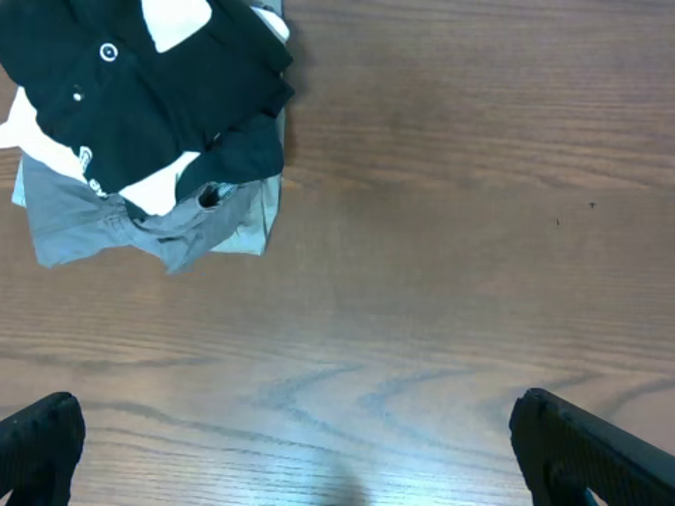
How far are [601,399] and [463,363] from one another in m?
0.127

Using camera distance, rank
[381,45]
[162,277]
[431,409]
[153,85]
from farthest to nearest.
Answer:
[381,45] → [162,277] → [431,409] → [153,85]

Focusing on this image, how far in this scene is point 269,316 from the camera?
467 millimetres

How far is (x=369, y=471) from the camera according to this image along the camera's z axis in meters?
0.438

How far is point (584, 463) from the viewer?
7.8cm

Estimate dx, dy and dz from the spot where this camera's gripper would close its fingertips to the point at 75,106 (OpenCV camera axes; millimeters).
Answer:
(-195, -149, 243)

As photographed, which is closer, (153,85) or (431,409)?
(153,85)

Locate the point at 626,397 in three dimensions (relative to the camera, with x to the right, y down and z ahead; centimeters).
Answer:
(26.5, 13.3, 44.2)

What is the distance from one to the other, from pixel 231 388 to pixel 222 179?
211 millimetres

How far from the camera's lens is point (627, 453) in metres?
0.069

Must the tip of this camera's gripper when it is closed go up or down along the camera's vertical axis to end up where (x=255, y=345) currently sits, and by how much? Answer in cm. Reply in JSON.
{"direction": "down", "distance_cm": 6.1}

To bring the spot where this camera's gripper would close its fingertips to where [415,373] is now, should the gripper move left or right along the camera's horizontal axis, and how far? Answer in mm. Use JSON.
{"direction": "right", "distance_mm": 84}

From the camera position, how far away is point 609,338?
0.452 metres

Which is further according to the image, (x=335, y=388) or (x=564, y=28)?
(x=564, y=28)

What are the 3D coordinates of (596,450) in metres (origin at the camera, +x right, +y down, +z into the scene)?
(0.040, 0.031, 0.074)

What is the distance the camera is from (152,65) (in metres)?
0.343

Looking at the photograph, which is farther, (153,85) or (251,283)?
(251,283)

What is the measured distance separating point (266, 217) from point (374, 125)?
15.4 cm

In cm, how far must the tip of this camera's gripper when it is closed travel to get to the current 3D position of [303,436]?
38.1

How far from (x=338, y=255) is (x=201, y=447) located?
0.239m

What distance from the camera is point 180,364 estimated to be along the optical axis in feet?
1.516

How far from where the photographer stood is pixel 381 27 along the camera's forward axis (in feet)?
1.702

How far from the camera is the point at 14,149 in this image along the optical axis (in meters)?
0.511

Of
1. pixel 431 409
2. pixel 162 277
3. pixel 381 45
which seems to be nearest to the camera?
pixel 431 409

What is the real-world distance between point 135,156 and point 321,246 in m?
0.203

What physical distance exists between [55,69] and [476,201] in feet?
1.302

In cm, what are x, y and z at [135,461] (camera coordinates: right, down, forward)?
(-20.6, 21.4, 44.7)
